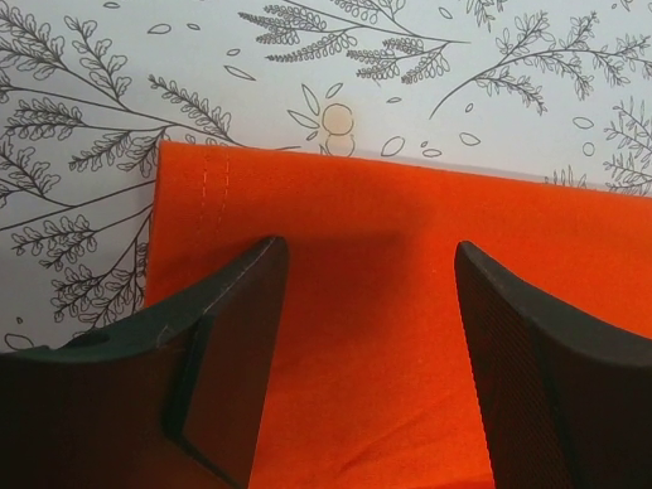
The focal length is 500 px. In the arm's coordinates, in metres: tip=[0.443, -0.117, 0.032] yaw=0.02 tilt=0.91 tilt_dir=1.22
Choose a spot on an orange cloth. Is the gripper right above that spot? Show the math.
Orange cloth: pixel (371, 401)
Spot straight below the gripper: (352, 245)
Gap right in the image ≈ 0.008 m
Gap up in the image ≈ -0.055 m
Image right, in the arm's axes = (cos(yaw), sin(yaw)) = (cos(0.02), sin(0.02)) = (1.000, 0.020)
Image up, in the arm's axes = (-sin(yaw), cos(yaw)) = (-0.020, 1.000)
Move = gap right × image right + gap up × image up = 0.008 × (1.000, 0.020) + (-0.055) × (-0.020, 1.000) = (0.009, -0.055) m
Goal = tip + move = (0.443, -0.117) + (0.009, -0.055) = (0.452, -0.172) m
Length of the move = √(0.009² + (-0.055)²) = 0.056 m
Lined up (within 0.02 m)? 0.056 ≥ 0.02, so no
